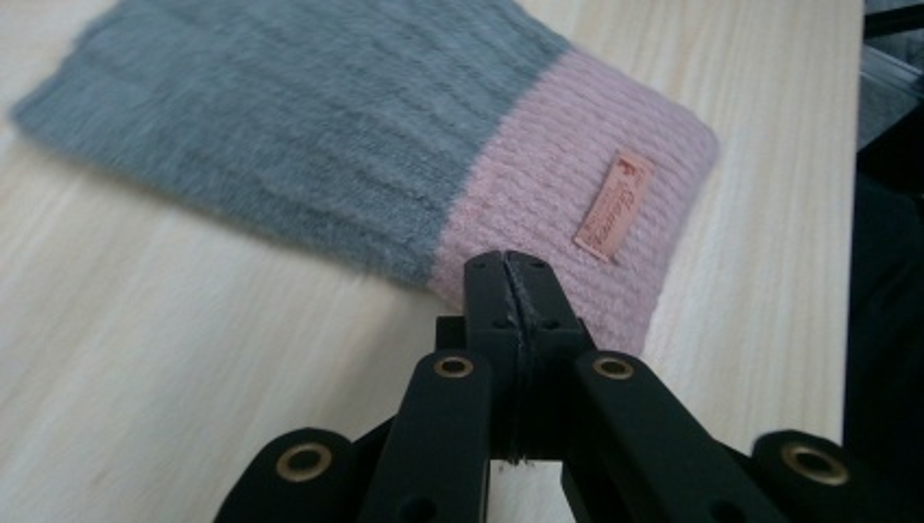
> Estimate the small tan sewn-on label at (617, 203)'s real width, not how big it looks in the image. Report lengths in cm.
Roughly 1.2 cm
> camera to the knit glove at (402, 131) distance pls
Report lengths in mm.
Roughly 132 mm
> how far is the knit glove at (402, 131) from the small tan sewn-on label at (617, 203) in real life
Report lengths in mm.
Roughly 66 mm
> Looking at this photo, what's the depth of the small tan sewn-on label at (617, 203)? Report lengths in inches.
Roughly 5.5 in
